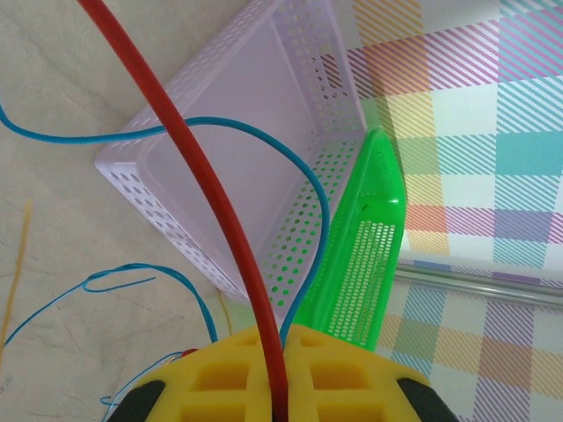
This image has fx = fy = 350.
For this image, determine the depth of the spot at (65, 216). A rough figure will do. Say it as you would aloud.

Two hundred sixty-six millimetres

Let me know the depth of the spot at (102, 389). A rough figure will do. Say it as you would aloud.

Three hundred one millimetres

Need to know if the spot at (478, 367) is further from the camera than the spot at (176, 308). Write 1 for yes and 0 for no.

1

I want to know how far the spot at (305, 323) is from the camera. A rough figure will do. Say it as you would aloud.

Four hundred sixteen millimetres

